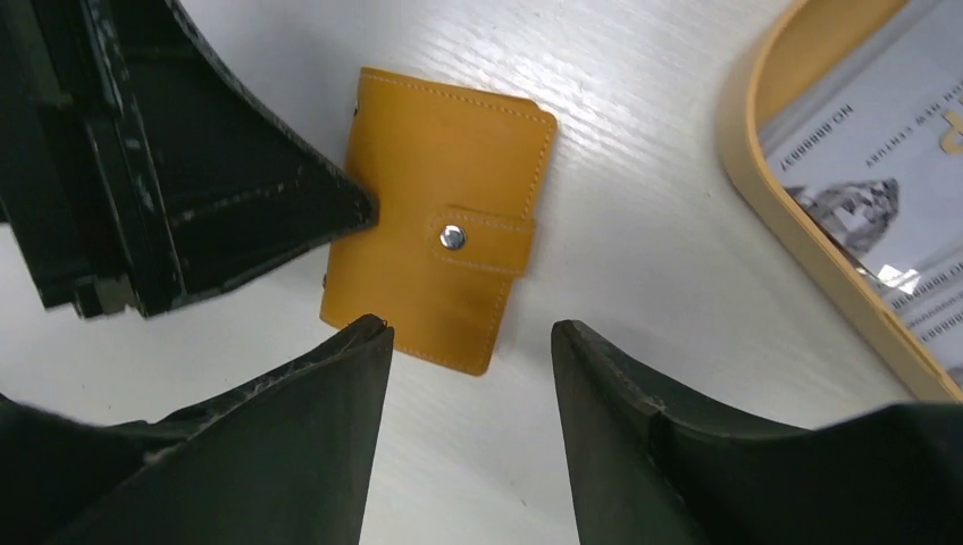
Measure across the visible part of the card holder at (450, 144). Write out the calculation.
Actual size ≈ 10.4 cm
Opposite edges: (408, 352), (461, 88)
Size in pixels = sqrt((461 - 408)^2 + (352 - 88)^2) = 269 px
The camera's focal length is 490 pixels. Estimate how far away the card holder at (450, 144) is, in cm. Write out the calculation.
Depth = focal length * actual size / size in pixels = 490 * 10.4 / 269 = 18.9 cm
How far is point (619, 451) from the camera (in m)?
0.08
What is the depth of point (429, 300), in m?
0.19
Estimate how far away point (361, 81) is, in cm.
18.5
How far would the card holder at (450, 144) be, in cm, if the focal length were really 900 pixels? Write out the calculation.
Depth = focal length * actual size / size in pixels = 900 * 10.4 / 269 = 34.8 cm
